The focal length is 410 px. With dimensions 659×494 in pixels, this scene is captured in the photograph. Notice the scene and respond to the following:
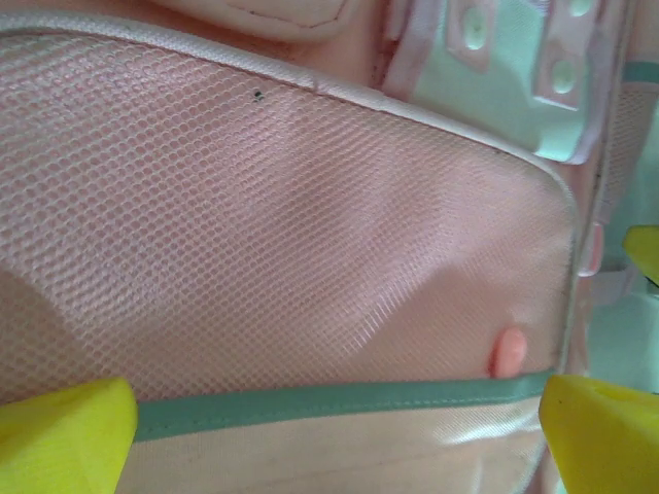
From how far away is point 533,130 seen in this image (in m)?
0.17

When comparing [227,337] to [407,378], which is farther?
[407,378]

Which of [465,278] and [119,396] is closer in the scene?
[119,396]

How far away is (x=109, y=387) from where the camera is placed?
8.6 centimetres

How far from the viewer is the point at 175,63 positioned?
0.304 ft

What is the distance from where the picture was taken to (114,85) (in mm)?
89

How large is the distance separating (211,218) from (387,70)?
0.237 ft

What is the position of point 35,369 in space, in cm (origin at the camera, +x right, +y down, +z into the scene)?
(-6.2, 2.6, 8.5)

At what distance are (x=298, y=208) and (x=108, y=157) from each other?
4.8 centimetres

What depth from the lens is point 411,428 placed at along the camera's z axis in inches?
5.42

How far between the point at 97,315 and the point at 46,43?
5.8cm

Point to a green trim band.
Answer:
(340, 402)

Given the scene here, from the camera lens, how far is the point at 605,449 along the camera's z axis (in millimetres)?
73

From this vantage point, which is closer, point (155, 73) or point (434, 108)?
point (155, 73)

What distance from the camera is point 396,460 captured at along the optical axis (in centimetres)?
13.6

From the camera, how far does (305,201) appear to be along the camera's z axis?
0.11 metres

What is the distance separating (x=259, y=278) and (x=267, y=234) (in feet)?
0.04

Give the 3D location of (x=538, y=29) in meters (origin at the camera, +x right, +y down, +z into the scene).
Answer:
(0.082, -0.086, 0.158)
